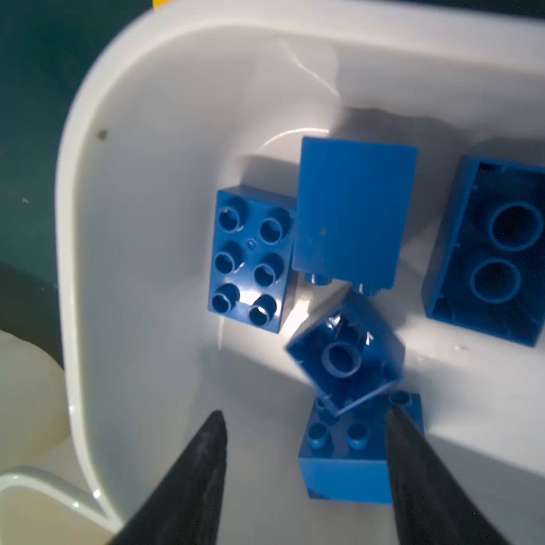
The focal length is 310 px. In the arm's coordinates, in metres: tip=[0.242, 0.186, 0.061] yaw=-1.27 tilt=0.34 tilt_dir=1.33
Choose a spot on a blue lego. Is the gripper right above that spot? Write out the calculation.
Blue lego: at (520, 210)
Where the gripper would land: (310, 388)
Error right in the image ≈ 0.059 m
Error up in the image ≈ 0.061 m
Image right, in the arm's axes = (cos(yaw), sin(yaw)) = (cos(-1.27), sin(-1.27)) = (0.296, -0.955)
Image up, in the arm's axes = (-sin(yaw), cos(yaw)) = (0.955, 0.296)
Move = error right · image right + error up · image up = 0.059 · (0.296, -0.955) + 0.061 · (0.955, 0.296) = (0.076, -0.038) m
Goal = tip + move = (0.242, 0.186) + (0.076, -0.038) = (0.318, 0.148) m
Distance to move = √(0.076² + (-0.038)²) = 0.085 m
Lined up (within 0.02 m)? 0.085 ≥ 0.02, so no
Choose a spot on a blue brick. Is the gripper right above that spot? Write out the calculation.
Blue brick: at (253, 231)
Where the gripper would land: (310, 388)
Error right in the image ≈ -0.025 m
Error up in the image ≈ 0.052 m
Image right, in the arm's axes = (cos(yaw), sin(yaw)) = (cos(-1.27), sin(-1.27)) = (0.296, -0.955)
Image up, in the arm's axes = (-sin(yaw), cos(yaw)) = (0.955, 0.296)
Move = error right · image right + error up · image up = -0.025 · (0.296, -0.955) + 0.052 · (0.955, 0.296) = (0.042, 0.039) m
Goal = tip + move = (0.242, 0.186) + (0.042, 0.039) = (0.284, 0.225) m
Distance to move = √(0.042² + 0.039²) = 0.057 m
Lined up (within 0.02 m)? 0.057 ≥ 0.02, so no
